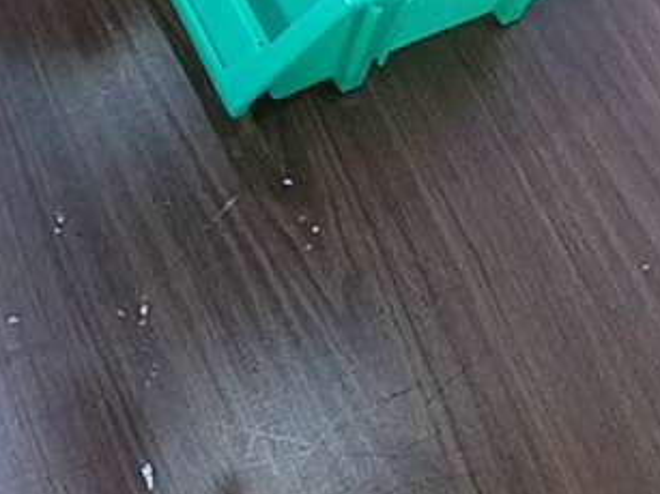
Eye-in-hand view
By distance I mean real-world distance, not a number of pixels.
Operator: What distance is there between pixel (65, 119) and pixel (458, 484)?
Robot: 0.212 meters.
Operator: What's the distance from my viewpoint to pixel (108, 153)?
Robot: 0.278 meters.
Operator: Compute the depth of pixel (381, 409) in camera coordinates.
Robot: 0.269 meters.
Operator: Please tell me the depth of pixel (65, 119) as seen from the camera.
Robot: 0.279 meters.
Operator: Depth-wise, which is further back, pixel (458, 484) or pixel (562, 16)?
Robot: Pixel (562, 16).
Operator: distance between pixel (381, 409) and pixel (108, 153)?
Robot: 0.145 meters.
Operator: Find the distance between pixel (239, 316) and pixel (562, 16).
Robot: 0.214 meters.
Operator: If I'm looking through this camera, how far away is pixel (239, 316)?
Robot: 0.269 meters.
